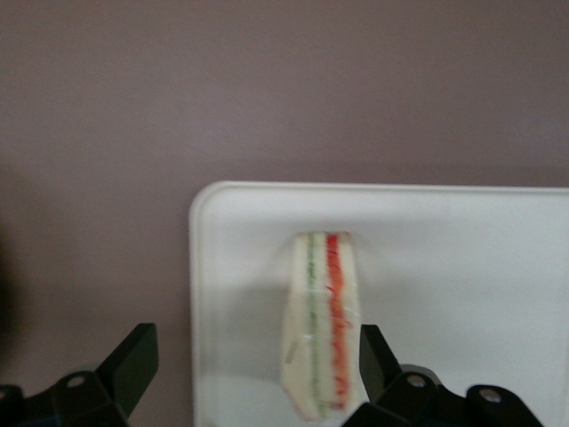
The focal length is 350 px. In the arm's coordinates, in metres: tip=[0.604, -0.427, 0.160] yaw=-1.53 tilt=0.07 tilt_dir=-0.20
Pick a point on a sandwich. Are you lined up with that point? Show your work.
Sandwich: pixel (322, 325)
Going straight down, the gripper lands at: (270, 258)
Offset right in the image ≈ 0.040 m
Offset up in the image ≈ -0.034 m
Image right, in the arm's axes = (cos(yaw), sin(yaw)) = (cos(-1.53), sin(-1.53)) = (0.041, -0.999)
Image up, in the arm's axes = (-sin(yaw), cos(yaw)) = (0.999, 0.041)
Move = offset right × image right + offset up × image up = 0.040 × (0.041, -0.999) + (-0.034) × (0.999, 0.041) = (-0.032, -0.041) m
Target = tip + move = (0.604, -0.427) + (-0.032, -0.041) = (0.572, -0.468) m
Distance to move = √((-0.032)² + (-0.041)²) = 0.052 m
Lined up (within 0.02 m)? 0.052 ≥ 0.02, so no
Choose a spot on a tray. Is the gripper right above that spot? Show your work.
Tray: pixel (462, 267)
Going straight down, the gripper lands at: (270, 258)
Offset right in the image ≈ 0.182 m
Offset up in the image ≈ -0.011 m
Image right, in the arm's axes = (cos(yaw), sin(yaw)) = (cos(-1.53), sin(-1.53)) = (0.041, -0.999)
Image up, in the arm's axes = (-sin(yaw), cos(yaw)) = (0.999, 0.041)
Move = offset right × image right + offset up × image up = 0.182 × (0.041, -0.999) + (-0.011) × (0.999, 0.041) = (-0.004, -0.182) m
Target = tip + move = (0.604, -0.427) + (-0.004, -0.182) = (0.600, -0.609) m
Distance to move = √((-0.004)² + (-0.182)²) = 0.182 m
Lined up (within 0.02 m)? 0.182 ≥ 0.02, so no
